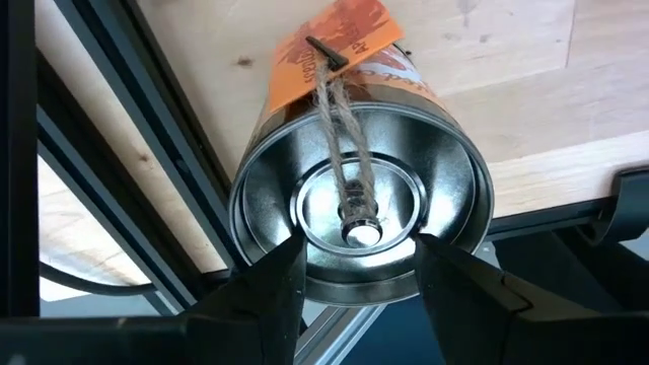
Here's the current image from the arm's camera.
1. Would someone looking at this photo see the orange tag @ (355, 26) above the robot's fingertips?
yes
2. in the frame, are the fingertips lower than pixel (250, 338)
no
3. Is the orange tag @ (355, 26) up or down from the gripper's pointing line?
up
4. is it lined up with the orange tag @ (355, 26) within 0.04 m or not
no
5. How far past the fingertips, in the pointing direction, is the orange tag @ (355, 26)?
25 mm
